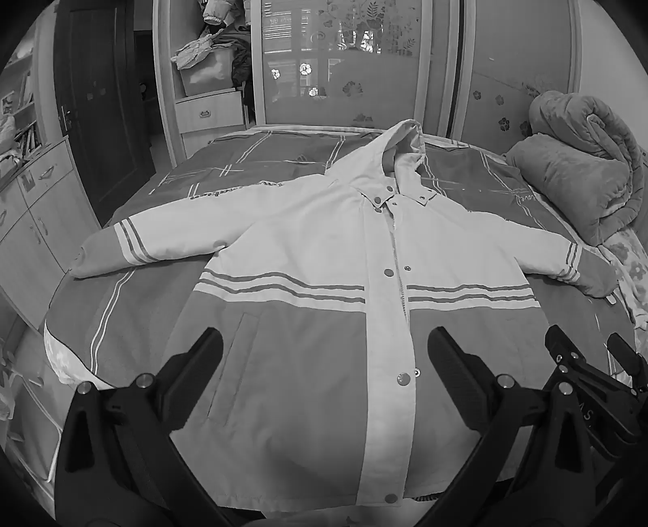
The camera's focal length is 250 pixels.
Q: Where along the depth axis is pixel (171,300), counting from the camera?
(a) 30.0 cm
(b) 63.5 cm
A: (a) 30.0 cm
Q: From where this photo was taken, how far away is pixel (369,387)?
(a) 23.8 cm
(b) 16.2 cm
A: (a) 23.8 cm
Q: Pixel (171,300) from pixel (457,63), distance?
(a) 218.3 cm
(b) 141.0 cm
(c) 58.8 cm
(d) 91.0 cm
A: (b) 141.0 cm
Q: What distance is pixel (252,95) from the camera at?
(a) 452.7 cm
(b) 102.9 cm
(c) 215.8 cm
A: (b) 102.9 cm
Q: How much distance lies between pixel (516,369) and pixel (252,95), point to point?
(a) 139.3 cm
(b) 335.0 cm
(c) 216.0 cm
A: (a) 139.3 cm
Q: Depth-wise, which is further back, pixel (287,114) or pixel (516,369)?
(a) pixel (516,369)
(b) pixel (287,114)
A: (b) pixel (287,114)
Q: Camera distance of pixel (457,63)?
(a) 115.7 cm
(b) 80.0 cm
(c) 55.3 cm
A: (b) 80.0 cm
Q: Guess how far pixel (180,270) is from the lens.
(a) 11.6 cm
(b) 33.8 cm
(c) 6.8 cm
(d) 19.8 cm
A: (b) 33.8 cm
